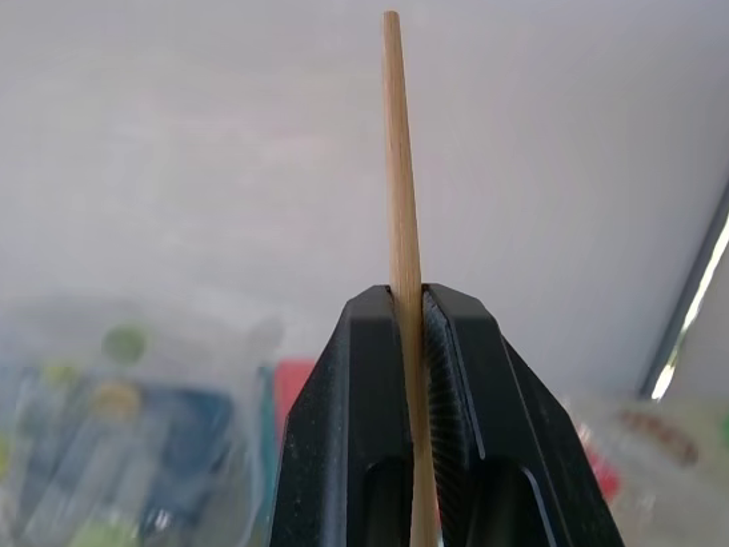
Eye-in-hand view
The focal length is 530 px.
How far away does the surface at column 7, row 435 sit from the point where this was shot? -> approx. 12.5 inches
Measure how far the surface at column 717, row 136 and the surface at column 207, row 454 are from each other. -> approx. 32.6 inches
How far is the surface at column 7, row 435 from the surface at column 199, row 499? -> approx. 4.8 inches
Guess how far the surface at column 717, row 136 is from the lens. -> approx. 30.8 inches
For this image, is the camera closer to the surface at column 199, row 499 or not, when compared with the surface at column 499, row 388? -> no
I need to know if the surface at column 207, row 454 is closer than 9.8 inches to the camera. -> no
